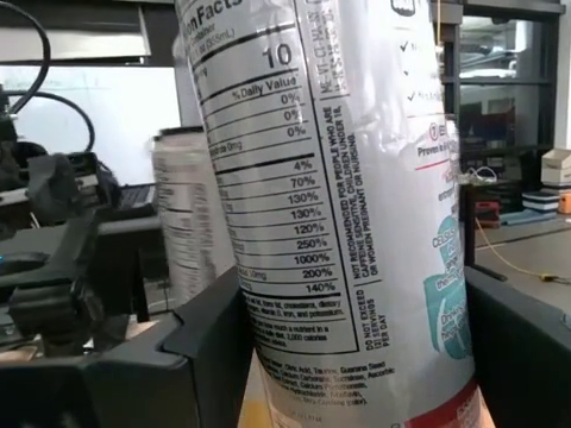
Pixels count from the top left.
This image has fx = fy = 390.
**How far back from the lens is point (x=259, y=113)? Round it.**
About 7 cm

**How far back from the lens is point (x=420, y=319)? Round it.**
About 7 cm

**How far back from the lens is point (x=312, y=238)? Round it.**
About 7 cm

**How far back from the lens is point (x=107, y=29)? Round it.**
About 317 cm

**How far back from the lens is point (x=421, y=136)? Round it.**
About 7 cm

